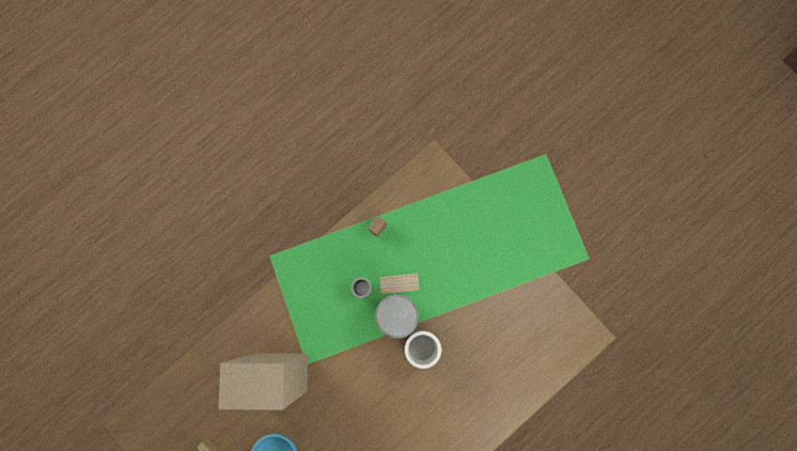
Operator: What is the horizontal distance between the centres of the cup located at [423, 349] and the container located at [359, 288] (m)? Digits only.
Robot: 0.15
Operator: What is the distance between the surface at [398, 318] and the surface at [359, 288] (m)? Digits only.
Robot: 0.14
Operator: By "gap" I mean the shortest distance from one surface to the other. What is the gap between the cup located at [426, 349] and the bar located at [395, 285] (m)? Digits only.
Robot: 0.08
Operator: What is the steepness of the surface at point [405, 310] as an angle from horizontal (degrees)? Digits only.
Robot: 0
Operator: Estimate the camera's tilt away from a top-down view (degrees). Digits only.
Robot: 8
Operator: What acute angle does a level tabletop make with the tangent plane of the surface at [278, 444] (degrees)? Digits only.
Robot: 0
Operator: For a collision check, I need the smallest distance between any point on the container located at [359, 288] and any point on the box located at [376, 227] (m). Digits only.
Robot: 0.08
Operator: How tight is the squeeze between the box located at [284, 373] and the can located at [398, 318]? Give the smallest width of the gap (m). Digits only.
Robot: 0.14
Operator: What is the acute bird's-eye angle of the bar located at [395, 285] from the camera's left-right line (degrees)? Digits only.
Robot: 6
